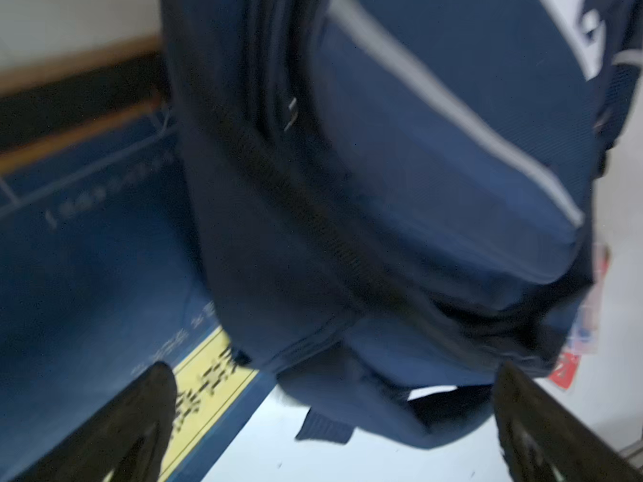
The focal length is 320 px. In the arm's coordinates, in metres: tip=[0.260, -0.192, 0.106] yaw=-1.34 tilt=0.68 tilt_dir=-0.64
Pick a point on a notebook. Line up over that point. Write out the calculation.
Notebook: pixel (25, 285)
Spot straight below the gripper: (290, 342)
Error right in the image ≈ -0.078 m
Error up in the image ≈ 0.026 m
Image right, in the arm's axes = (cos(yaw), sin(yaw)) = (cos(-1.34), sin(-1.34)) = (0.229, -0.973)
Image up, in the arm's axes = (-sin(yaw), cos(yaw)) = (0.973, 0.229)
Move = error right × image right + error up × image up = -0.078 × (0.229, -0.973) + 0.026 × (0.973, 0.229) = (0.007, 0.082) m
Goal = tip + move = (0.260, -0.192) + (0.007, 0.082) = (0.267, -0.110) m
Length of the move = √(0.007² + 0.082²) = 0.082 m
Already lined up (within 0.02 m)? 0.082 ≥ 0.02, so no
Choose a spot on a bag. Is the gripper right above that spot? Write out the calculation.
Bag: pixel (399, 162)
Spot straight below the gripper: (290, 342)
Error right in the image ≈ 0.048 m
Error up in the image ≈ 0.064 m
Image right, in the arm's axes = (cos(yaw), sin(yaw)) = (cos(-1.34), sin(-1.34)) = (0.229, -0.973)
Image up, in the arm's axes = (-sin(yaw), cos(yaw)) = (0.973, 0.229)
Move = error right × image right + error up × image up = 0.048 × (0.229, -0.973) + 0.064 × (0.973, 0.229) = (0.073, -0.032) m
Goal = tip + move = (0.260, -0.192) + (0.073, -0.032) = (0.333, -0.224) m
Length of the move = √(0.073² + (-0.032)²) = 0.080 m
Lined up (within 0.02 m)? 0.080 ≥ 0.02, so no
